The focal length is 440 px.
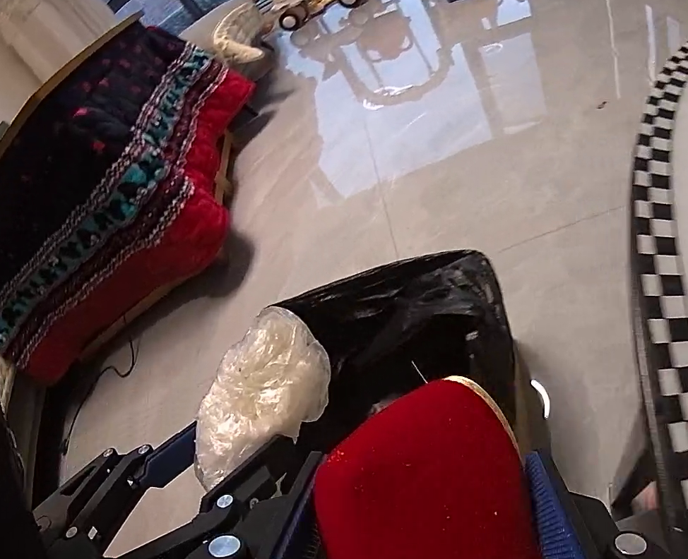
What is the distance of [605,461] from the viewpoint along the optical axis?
441mm

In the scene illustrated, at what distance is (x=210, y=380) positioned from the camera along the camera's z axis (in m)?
0.893

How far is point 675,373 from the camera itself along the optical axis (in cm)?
13.4

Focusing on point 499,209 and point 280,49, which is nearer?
point 499,209

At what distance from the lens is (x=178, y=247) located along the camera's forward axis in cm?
90.7

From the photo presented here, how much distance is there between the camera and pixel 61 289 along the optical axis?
0.971m

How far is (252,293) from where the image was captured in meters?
0.972

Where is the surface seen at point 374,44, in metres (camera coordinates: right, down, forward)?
(0.074, -0.938, 1.542)

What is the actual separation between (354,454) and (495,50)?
4.374 ft

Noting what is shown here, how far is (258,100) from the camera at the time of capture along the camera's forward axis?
172.6cm

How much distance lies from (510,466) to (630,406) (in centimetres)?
51.1

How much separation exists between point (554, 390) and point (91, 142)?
0.938 meters

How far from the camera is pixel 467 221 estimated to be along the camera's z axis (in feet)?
2.561

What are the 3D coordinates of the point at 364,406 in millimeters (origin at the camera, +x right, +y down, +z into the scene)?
(28, 192, 639)

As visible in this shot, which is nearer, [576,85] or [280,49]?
[576,85]

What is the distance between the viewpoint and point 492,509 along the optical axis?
0.281 ft

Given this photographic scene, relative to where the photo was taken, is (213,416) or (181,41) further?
(181,41)

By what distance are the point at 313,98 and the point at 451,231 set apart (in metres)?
0.925

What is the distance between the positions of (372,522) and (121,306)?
3.780 feet

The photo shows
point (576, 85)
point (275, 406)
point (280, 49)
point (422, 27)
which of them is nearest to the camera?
point (275, 406)

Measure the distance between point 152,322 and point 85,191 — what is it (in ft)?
1.537

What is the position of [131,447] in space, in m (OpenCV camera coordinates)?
(-0.550, 0.384, 0.936)

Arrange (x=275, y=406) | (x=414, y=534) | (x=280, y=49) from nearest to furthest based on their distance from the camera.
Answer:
(x=414, y=534) < (x=275, y=406) < (x=280, y=49)
